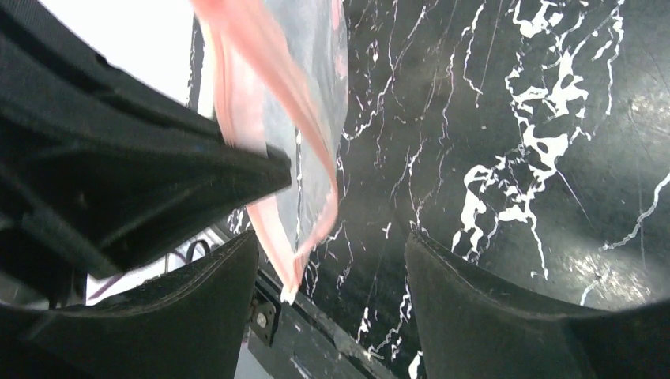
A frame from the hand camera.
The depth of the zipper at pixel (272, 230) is 183 mm.
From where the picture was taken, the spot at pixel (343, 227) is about 366 mm away.
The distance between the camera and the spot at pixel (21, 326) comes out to 41 mm.
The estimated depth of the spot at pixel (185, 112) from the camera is 129 mm.
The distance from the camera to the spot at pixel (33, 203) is 92 mm.
